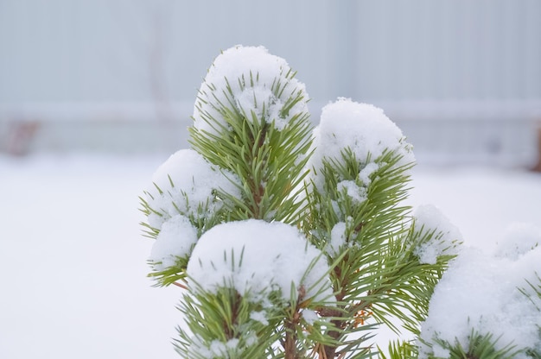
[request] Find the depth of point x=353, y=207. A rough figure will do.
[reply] 0.57m
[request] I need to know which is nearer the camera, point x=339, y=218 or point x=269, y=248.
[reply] Point x=269, y=248
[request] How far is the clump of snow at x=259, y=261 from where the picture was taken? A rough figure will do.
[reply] 0.48m
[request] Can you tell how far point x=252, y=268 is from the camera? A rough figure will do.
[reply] 0.48m
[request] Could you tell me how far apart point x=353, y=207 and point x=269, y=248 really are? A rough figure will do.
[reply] 0.10m
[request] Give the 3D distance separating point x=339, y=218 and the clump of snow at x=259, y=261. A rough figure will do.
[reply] 0.11m
